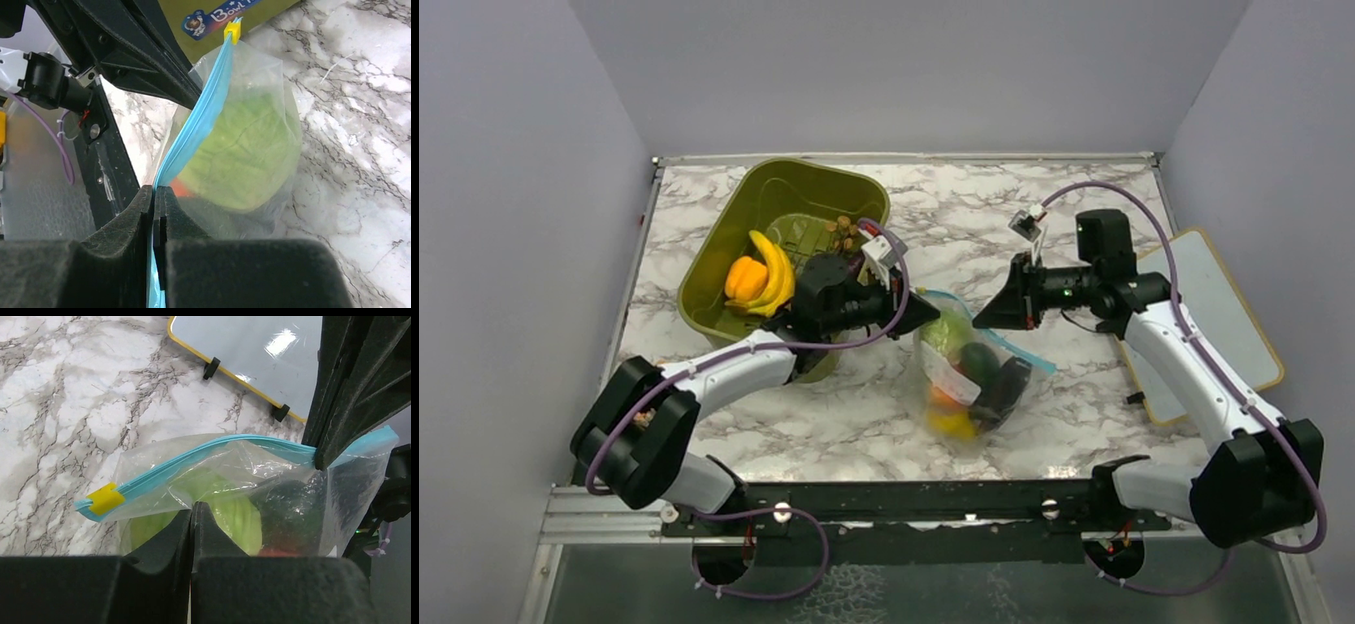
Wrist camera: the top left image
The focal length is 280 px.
- Am I, at my fingertips, closer than 72 millimetres to the zipper strip at <197, 109>? Answer yes or no.
- yes
